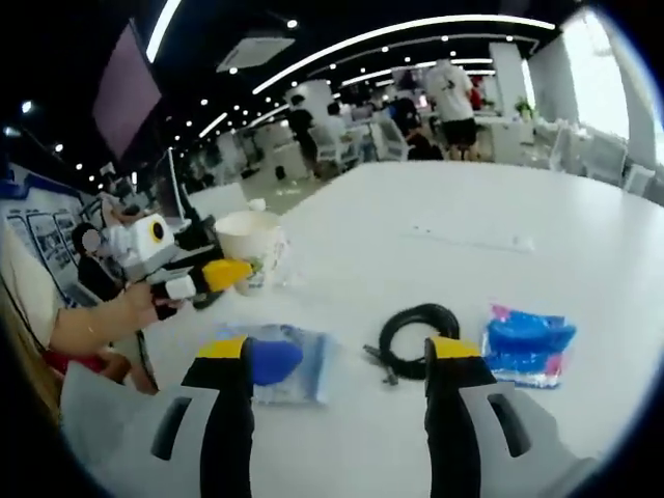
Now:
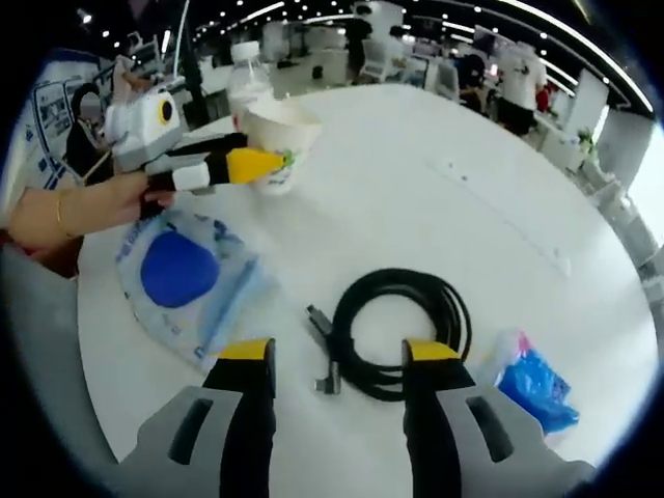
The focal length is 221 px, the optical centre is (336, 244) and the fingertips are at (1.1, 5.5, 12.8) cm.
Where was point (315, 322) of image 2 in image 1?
[371, 352]
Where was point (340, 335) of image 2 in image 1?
[387, 352]
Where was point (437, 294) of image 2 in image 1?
[434, 312]
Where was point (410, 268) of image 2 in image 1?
[413, 306]
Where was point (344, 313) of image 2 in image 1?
[385, 342]
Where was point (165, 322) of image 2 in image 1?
[276, 390]
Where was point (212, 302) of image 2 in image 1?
[305, 367]
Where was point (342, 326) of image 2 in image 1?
[386, 349]
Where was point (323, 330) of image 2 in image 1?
[376, 354]
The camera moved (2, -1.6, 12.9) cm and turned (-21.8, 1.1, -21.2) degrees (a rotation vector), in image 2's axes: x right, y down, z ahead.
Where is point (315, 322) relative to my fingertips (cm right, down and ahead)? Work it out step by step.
Same point in image 1: (371, 352)
Lens distortion: too large to triangulate
Depth ≈ 14.3 cm
Right of the camera ≈ -1.4 cm
Down from the camera ≈ 5.3 cm
Offset = (right, down, depth) − fingertips = (-1.4, 5.3, 14.3) − (1.1, 5.5, 12.8) = (-2.5, -0.2, 1.5) cm
Between the fingers? no
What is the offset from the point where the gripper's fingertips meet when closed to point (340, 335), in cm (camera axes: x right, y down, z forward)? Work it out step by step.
Same point in image 1: (387, 352)
Lens distortion: too large to triangulate
Depth ≈ 13.9 cm
Right of the camera ≈ 0.3 cm
Down from the camera ≈ 6.1 cm
Offset = (right, down, depth) − fingertips = (0.3, 6.1, 13.9) − (1.1, 5.5, 12.8) = (-0.8, 0.6, 1.1) cm
Between the fingers? maybe
